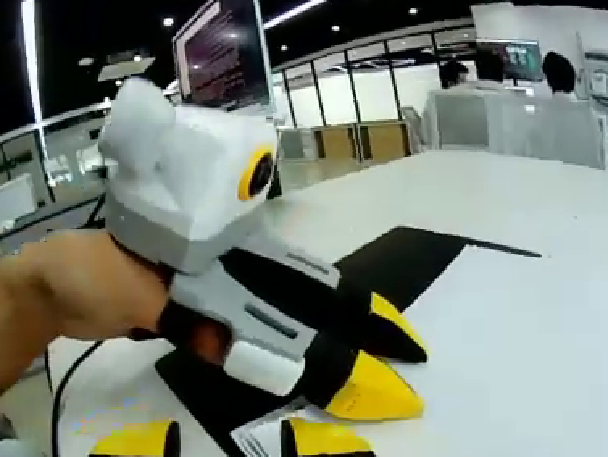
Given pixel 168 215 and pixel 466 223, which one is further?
pixel 466 223

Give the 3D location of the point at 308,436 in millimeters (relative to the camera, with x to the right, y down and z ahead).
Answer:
(4, 60, 87)

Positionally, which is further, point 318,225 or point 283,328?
point 318,225

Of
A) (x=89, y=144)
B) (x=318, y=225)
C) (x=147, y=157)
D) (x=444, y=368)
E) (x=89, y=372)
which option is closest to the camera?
(x=147, y=157)

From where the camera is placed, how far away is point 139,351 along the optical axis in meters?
0.227

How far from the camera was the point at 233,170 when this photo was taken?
0.135m

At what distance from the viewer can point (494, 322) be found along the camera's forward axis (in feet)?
0.671

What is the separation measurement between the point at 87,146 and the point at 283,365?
594.8 centimetres

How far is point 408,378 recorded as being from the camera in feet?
0.560

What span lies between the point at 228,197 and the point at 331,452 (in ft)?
0.340

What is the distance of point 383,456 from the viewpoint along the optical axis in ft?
0.406

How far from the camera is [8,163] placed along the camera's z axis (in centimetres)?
396.0

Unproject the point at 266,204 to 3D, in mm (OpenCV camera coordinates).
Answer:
(-69, -46, 643)

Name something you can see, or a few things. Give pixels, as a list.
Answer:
- bound document [552,377]

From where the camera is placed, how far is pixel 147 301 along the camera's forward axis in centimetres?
13.5

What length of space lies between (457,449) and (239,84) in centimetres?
53.4

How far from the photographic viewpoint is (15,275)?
128mm

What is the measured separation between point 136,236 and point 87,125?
595.0 centimetres
